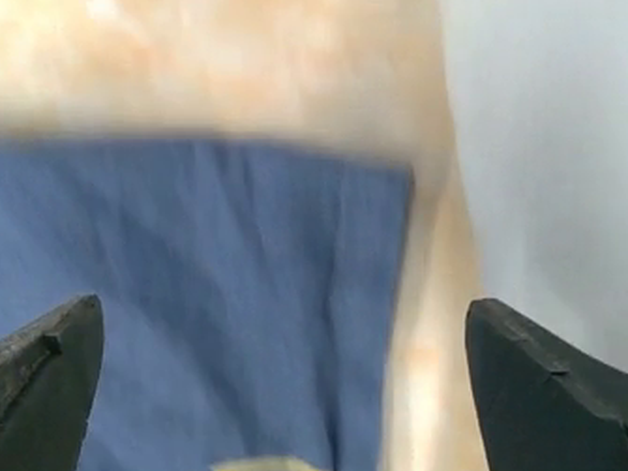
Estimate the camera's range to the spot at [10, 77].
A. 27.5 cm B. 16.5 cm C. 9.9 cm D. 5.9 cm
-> A.
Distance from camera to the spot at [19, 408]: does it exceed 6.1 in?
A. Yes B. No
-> B.
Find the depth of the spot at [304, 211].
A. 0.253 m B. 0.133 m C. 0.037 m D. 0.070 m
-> A.
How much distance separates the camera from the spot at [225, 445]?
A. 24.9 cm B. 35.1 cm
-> A.
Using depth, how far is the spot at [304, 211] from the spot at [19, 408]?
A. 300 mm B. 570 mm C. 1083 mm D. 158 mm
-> D.
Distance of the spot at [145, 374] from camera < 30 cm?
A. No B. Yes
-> B.
